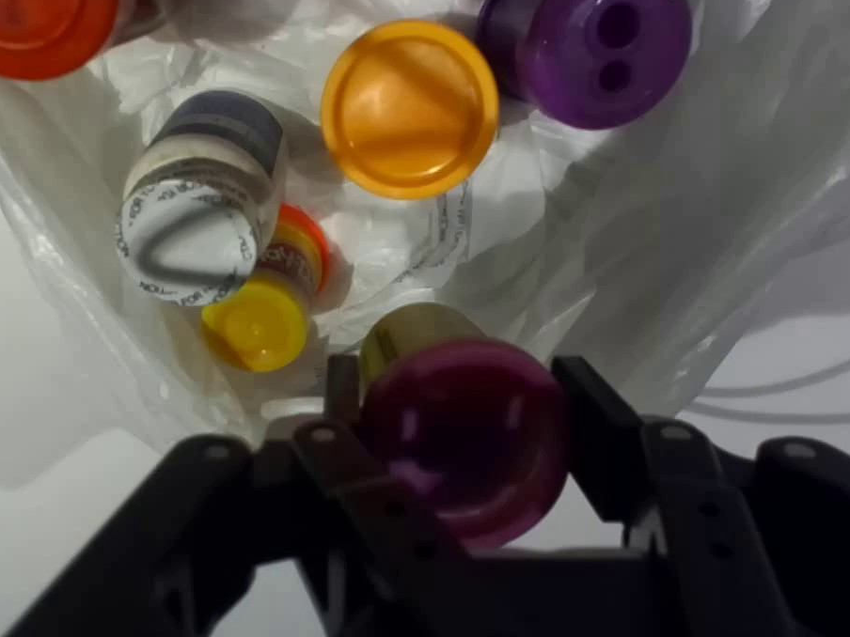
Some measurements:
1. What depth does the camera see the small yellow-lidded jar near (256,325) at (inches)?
9.4
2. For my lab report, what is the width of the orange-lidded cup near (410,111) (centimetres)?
5.1
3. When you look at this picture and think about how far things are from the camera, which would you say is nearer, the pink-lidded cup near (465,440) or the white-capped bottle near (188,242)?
pink-lidded cup
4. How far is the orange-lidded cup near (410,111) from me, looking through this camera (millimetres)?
197
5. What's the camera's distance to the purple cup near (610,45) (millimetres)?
184
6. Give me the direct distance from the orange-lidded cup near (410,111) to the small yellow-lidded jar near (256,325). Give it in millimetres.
89
